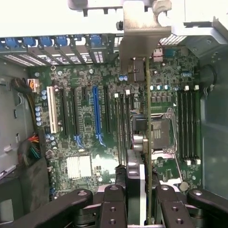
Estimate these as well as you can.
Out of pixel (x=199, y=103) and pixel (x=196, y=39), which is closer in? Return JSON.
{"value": "pixel (x=196, y=39)"}
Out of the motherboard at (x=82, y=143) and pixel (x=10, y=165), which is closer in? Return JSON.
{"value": "pixel (x=10, y=165)"}
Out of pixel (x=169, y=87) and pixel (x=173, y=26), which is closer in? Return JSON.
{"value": "pixel (x=173, y=26)"}
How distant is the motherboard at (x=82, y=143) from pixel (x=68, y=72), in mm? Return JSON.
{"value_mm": 138}
